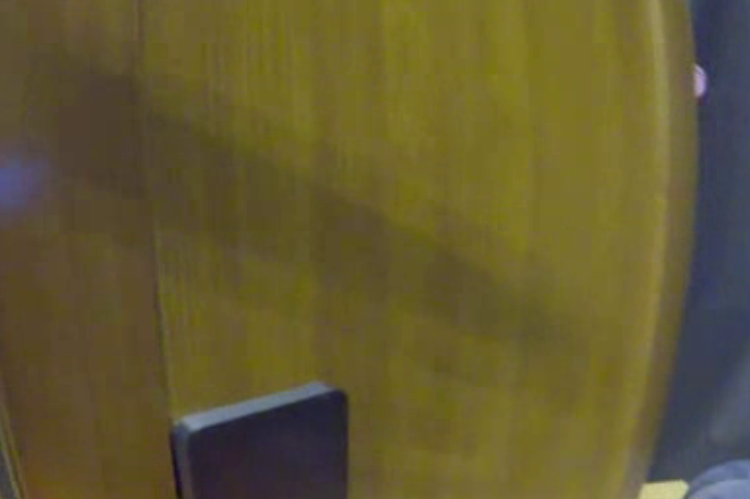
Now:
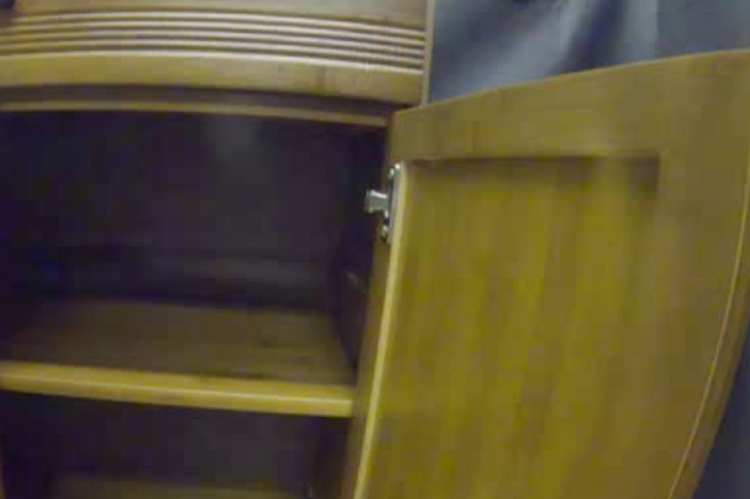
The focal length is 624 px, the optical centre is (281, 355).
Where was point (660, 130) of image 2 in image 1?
moved
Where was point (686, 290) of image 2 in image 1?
moved
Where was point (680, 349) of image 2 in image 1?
moved
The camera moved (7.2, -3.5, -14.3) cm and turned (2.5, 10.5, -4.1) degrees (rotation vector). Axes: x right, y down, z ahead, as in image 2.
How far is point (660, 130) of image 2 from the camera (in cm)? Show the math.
Same point in image 1: it moved, so can't triangulate
Estimated depth ~ 14.3 cm
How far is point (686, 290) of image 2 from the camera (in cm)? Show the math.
Same point in image 1: it moved, so can't triangulate
Estimated depth ~ 14.2 cm
